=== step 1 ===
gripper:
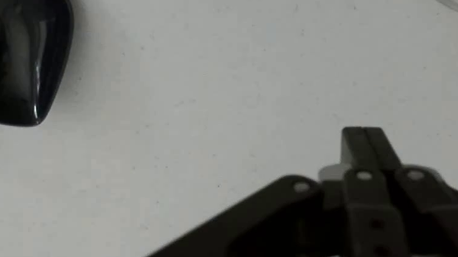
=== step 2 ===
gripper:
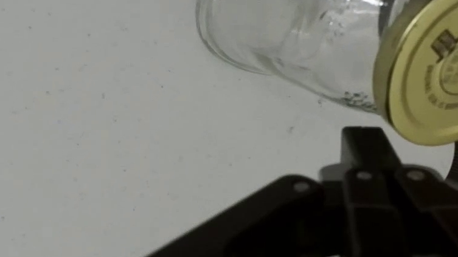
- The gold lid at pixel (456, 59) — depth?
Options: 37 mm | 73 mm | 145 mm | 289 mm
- 145 mm
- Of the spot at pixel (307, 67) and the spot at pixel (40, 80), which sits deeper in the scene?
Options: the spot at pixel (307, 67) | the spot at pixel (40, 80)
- the spot at pixel (40, 80)
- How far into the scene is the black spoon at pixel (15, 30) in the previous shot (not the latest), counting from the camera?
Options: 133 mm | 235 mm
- 235 mm
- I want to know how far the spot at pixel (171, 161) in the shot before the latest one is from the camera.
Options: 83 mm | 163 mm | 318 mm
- 318 mm
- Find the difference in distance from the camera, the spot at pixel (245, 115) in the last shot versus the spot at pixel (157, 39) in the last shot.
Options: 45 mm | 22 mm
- 45 mm
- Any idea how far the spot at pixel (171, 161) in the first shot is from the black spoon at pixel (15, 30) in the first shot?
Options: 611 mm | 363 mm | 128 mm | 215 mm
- 128 mm
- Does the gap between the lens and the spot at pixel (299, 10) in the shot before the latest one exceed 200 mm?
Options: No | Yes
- Yes
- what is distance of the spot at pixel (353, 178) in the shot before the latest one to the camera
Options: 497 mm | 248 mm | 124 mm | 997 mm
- 124 mm
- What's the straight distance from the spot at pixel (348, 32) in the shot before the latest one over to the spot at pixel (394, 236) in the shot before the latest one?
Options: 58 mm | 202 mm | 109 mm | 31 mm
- 202 mm
